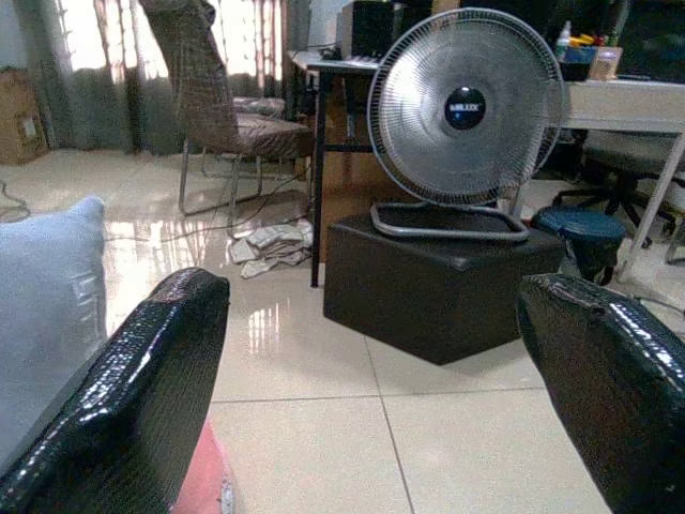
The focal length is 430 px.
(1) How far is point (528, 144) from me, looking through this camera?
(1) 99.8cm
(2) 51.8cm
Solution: 1
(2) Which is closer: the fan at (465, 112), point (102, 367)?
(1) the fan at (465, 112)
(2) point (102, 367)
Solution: 2
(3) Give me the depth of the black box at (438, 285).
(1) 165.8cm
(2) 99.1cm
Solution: 2
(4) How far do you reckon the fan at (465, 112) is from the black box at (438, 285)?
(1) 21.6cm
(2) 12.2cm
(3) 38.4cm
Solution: 3
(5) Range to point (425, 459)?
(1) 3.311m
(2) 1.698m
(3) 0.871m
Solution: 3
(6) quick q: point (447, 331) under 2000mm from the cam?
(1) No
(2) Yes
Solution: 2
